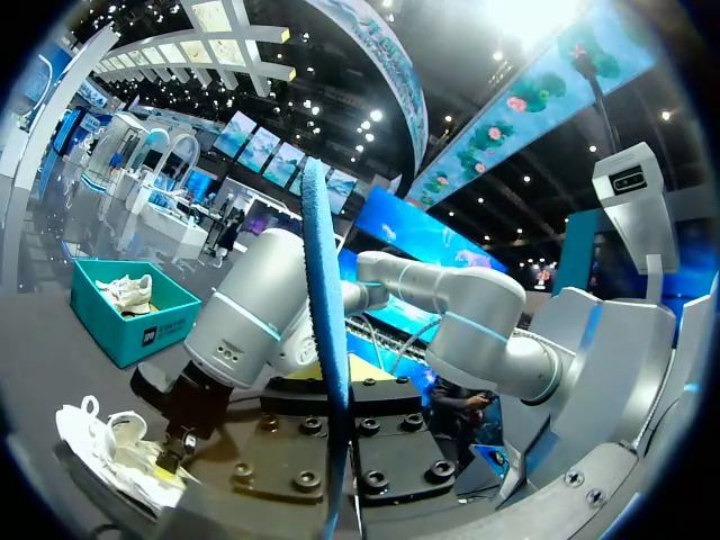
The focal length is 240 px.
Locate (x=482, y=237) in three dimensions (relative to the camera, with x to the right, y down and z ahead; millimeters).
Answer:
(3731, -903, 6088)

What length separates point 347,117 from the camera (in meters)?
4.431

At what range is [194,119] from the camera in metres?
4.627

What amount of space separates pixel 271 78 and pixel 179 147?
7.942ft

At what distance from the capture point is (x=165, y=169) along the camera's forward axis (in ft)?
11.653

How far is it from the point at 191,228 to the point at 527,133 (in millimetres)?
6454

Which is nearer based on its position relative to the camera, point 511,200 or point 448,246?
point 448,246

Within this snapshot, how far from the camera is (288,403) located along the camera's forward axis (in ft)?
0.234

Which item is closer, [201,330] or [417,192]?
[201,330]

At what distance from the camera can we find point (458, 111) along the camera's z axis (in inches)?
126.78

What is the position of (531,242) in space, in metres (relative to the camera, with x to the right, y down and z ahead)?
(4.919, -0.738, 5.151)

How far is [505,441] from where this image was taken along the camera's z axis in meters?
0.331

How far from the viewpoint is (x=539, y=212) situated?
13.477 feet

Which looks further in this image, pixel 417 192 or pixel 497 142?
pixel 417 192

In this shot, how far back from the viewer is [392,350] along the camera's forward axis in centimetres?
240.1

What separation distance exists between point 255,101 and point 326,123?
203.7 centimetres

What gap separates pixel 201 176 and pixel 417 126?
5.106 metres

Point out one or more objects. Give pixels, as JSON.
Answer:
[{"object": "insole", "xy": [325, 338]}]
